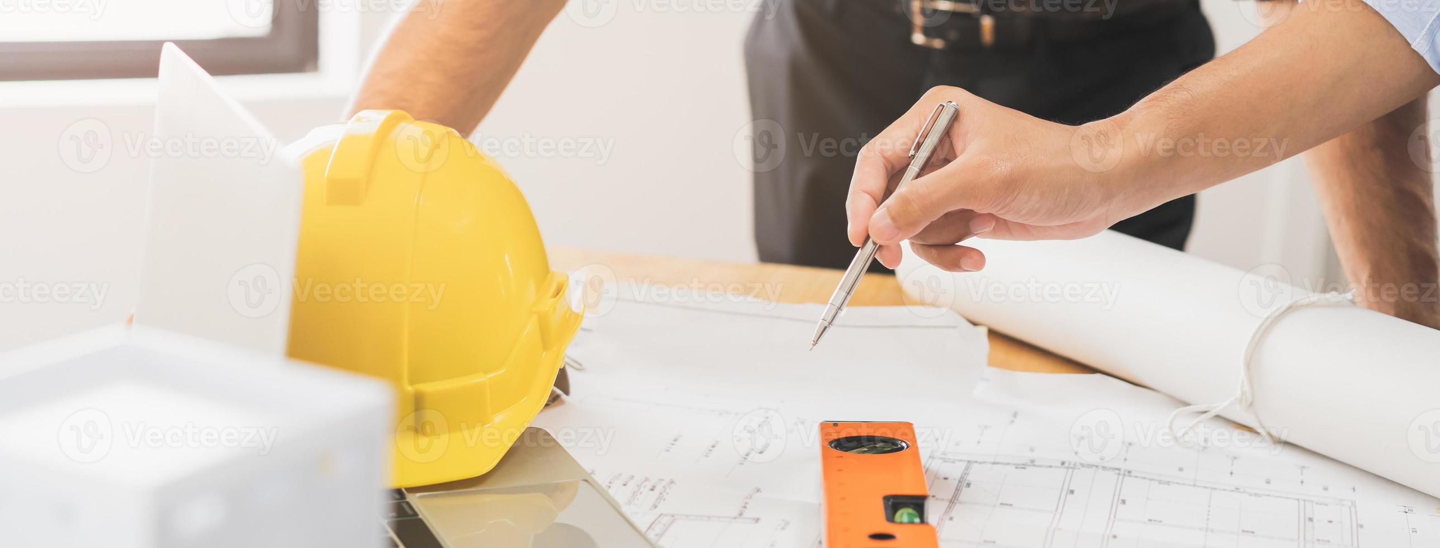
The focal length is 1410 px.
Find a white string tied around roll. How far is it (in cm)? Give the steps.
Position in the image: (1244, 369)
Endpoints: (1180, 439), (1349, 290)
Apparent size = sqrt((1349 - 1180)^2 + (439 - 290)^2) = 225 px
Real size: about 10.7 cm
Distance from the camera = focal length * real size / apparent size = 1410 * 10.7 / 225 = 67.1 cm
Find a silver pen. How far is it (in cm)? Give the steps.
Position in the image: (868, 248)
Endpoints: (811, 349), (952, 101)
Apparent size = sqrt((952 - 811)^2 + (349 - 101)^2) = 285 px
Real size: about 13.2 cm
Distance from the camera = focal length * real size / apparent size = 1410 * 13.2 / 285 = 65.3 cm
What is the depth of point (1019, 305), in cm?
77.5
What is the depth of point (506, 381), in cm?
58.8
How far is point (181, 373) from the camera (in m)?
0.402
